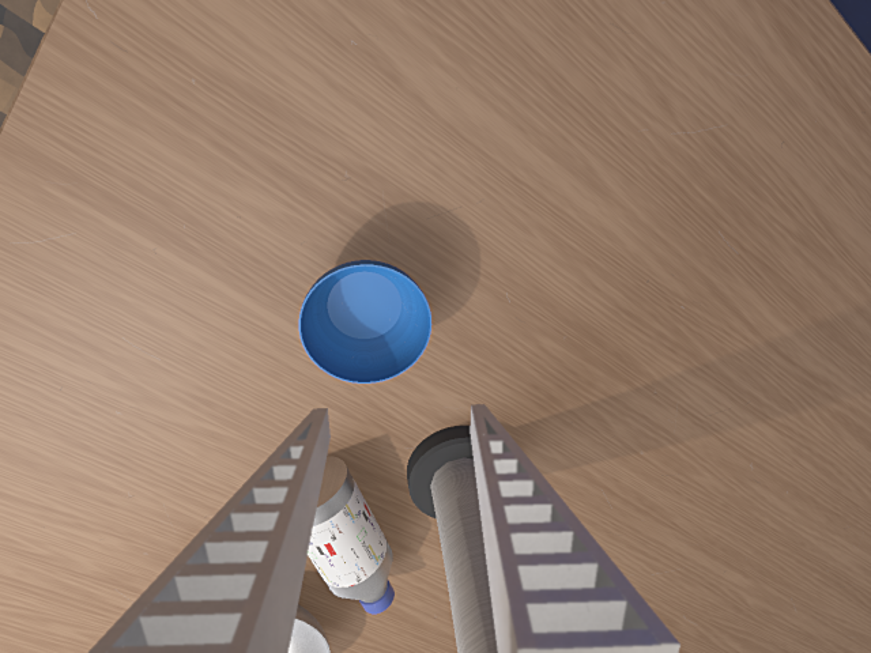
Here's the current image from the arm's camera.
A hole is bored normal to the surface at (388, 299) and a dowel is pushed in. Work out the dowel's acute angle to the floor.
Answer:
around 90°
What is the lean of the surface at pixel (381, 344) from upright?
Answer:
around 44°
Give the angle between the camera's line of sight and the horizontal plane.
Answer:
around 63°
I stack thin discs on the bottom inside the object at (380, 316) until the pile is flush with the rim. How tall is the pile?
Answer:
around 0.03 m
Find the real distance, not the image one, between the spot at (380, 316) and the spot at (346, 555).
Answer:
around 0.19 m
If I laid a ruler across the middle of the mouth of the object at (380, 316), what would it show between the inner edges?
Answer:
around 0.09 m
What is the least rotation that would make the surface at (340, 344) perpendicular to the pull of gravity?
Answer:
around 49°
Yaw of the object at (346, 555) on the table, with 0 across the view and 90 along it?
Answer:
around 71°
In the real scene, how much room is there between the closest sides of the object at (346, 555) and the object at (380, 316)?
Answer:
around 0.09 m
